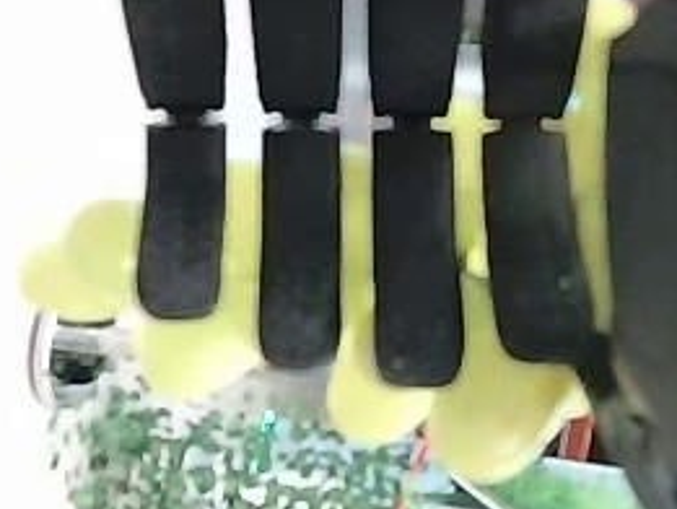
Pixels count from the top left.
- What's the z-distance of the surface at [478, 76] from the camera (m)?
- 0.139 metres
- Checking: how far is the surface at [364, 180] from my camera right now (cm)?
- 14.1 centimetres
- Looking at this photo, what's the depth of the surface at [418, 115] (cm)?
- 13.1 centimetres
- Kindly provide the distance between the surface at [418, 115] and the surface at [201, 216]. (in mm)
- 40 millimetres
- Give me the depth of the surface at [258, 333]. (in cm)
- 13.5 centimetres
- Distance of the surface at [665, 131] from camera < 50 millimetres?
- Nope
